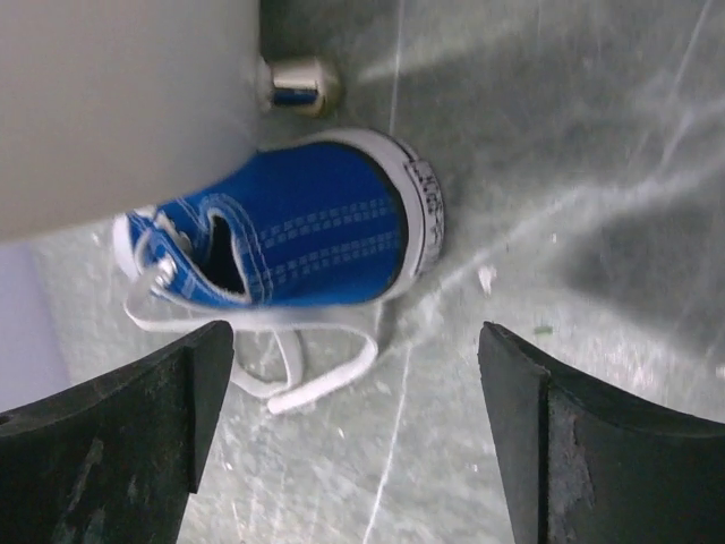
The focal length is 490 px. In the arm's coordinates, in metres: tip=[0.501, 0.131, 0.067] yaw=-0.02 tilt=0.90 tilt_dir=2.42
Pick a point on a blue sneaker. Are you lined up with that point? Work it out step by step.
Blue sneaker: pixel (303, 240)
Going straight down, the gripper lands at: (461, 284)
Offset right in the picture ≈ -0.018 m
Offset up in the picture ≈ 0.026 m
Picture right, in the arm's axes = (cos(yaw), sin(yaw)) = (cos(-0.02), sin(-0.02)) = (1.000, -0.020)
Picture up, in the arm's axes = (-sin(yaw), cos(yaw)) = (0.020, 1.000)
Move = offset right × picture right + offset up × picture up = -0.018 × (1.000, -0.020) + 0.026 × (0.020, 1.000) = (-0.017, 0.026) m
New position = tip + move = (0.501, 0.131) + (-0.017, 0.026) = (0.484, 0.157) m
Length of the move = √((-0.017)² + 0.026²) = 0.031 m
Lined up (within 0.02 m)? 0.031 ≥ 0.02, so no
